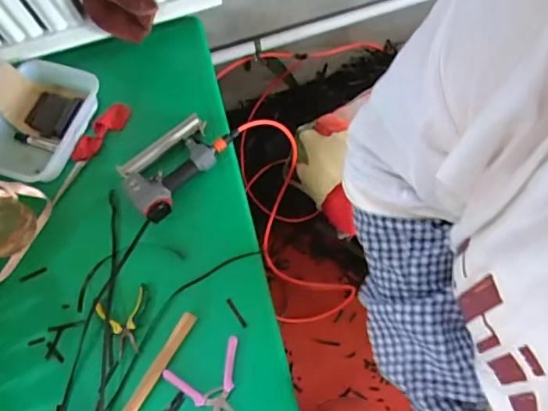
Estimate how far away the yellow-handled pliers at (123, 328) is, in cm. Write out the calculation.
Edge pixels: (142, 285), (121, 356)
Actual size across the line of sight ≈ 14.4 cm
Size in pixels = √((142 − 121)² + (356 − 285)²) = 74 px
Focal length ≈ 490 px
Distance from the camera = focal length × actual size ÷ size in pixels = 490 × 14.4 ÷ 74 = 95.4 cm
